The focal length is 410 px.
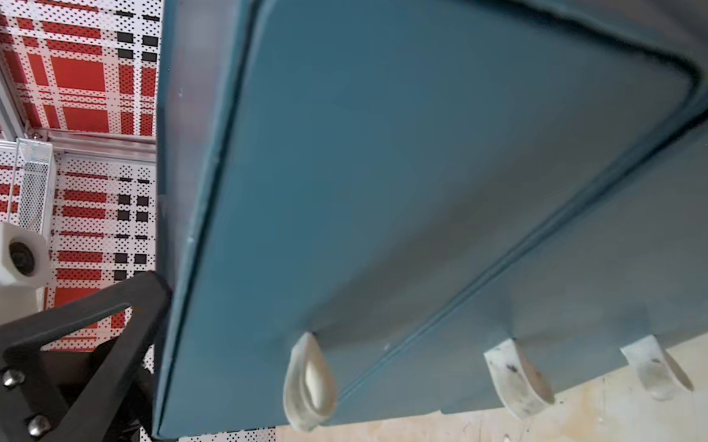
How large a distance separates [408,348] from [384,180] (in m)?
0.087

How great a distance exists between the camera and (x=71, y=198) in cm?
68.7

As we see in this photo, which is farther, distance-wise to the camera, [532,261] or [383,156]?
[532,261]

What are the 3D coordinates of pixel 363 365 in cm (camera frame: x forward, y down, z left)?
(14.6, 4.8, -0.2)

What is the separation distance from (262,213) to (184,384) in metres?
0.088

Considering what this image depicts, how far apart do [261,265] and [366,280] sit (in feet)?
0.087

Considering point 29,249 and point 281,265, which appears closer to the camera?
point 281,265

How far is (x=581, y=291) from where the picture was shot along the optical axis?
0.418ft

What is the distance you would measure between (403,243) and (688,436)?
20.6 cm

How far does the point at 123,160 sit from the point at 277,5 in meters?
0.844

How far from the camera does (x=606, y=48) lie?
0.200 ft

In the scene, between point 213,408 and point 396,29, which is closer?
point 396,29

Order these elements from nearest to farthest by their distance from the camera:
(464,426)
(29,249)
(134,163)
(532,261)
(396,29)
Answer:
1. (396,29)
2. (532,261)
3. (29,249)
4. (464,426)
5. (134,163)

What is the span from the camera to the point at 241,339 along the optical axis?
10.9 centimetres

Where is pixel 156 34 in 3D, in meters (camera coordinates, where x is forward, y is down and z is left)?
(0.550, -0.244, 0.277)

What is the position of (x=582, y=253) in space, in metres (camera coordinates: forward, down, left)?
(0.104, 0.007, -0.050)

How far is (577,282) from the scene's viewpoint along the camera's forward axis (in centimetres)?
12.0

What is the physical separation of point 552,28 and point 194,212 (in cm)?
5.5

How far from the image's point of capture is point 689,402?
0.696 feet

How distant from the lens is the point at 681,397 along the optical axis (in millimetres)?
214

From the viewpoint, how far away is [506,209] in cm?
8.2

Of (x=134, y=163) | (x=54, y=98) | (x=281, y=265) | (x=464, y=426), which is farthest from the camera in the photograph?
(x=134, y=163)

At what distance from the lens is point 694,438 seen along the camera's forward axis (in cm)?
20.9
